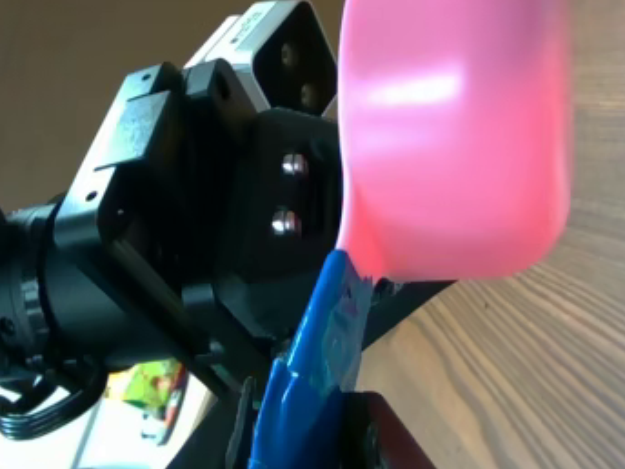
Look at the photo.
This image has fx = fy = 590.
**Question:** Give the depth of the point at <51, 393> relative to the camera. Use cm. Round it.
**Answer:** 18 centimeters

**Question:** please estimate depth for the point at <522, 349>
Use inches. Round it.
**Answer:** 17 inches

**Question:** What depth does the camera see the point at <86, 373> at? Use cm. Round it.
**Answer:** 17 centimeters

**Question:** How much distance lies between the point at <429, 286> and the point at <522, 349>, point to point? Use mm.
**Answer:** 316 millimeters

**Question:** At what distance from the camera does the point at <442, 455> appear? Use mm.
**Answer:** 480 millimeters

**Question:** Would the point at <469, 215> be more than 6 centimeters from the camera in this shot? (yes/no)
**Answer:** Yes

